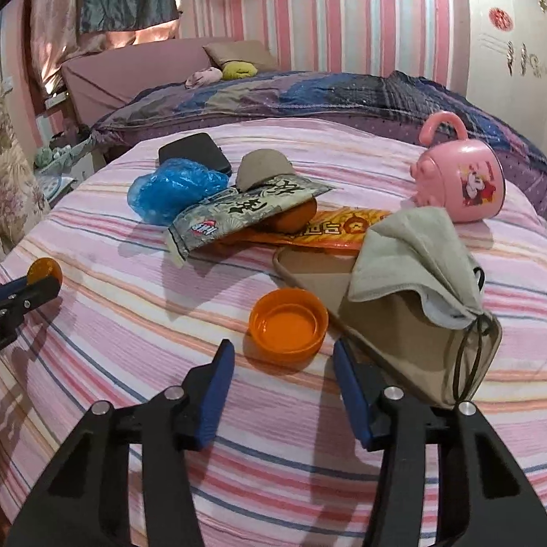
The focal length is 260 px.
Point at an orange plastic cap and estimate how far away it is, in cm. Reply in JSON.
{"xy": [287, 325], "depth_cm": 13.4}
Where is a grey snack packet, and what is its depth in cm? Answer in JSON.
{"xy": [239, 208], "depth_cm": 15.7}
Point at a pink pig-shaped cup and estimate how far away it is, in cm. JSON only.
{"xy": [465, 187], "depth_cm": 16.0}
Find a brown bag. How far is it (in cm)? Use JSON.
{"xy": [407, 336], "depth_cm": 12.6}
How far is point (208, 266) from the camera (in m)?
0.176
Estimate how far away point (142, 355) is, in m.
0.130
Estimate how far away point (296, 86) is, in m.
0.774
